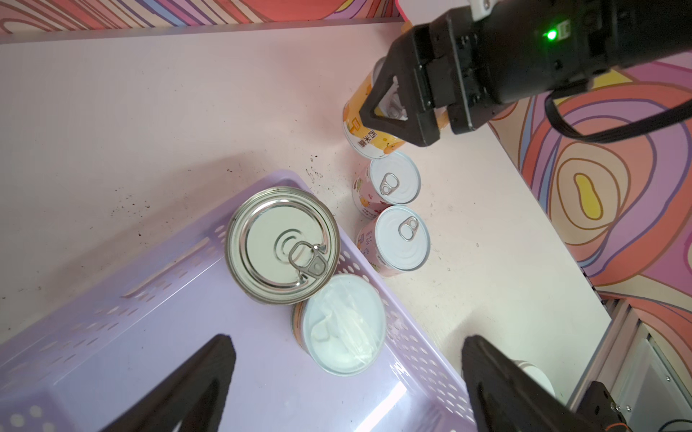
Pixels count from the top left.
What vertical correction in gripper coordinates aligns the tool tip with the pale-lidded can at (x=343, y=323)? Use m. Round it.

down by 0.08 meters

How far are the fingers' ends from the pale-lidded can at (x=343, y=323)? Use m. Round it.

0.11 meters

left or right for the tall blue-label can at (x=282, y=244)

left

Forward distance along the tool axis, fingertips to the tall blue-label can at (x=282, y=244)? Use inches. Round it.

4 inches

